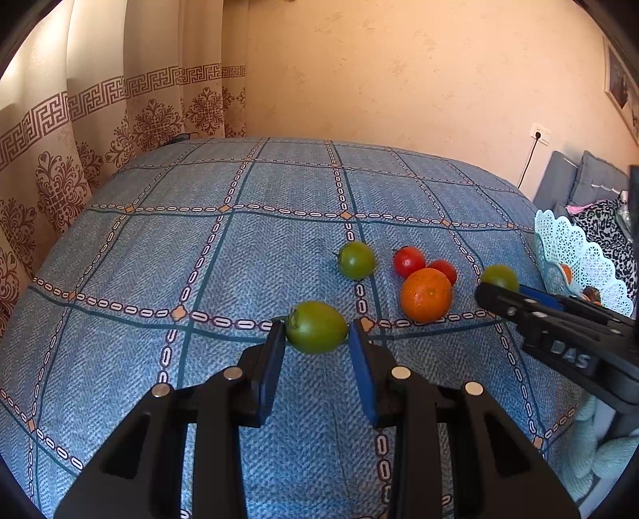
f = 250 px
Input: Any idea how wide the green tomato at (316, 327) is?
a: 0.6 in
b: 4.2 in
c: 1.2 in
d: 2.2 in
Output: c: 1.2 in
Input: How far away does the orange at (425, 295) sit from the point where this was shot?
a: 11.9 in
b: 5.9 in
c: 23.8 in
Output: b: 5.9 in
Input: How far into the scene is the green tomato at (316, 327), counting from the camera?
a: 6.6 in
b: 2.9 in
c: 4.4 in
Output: c: 4.4 in
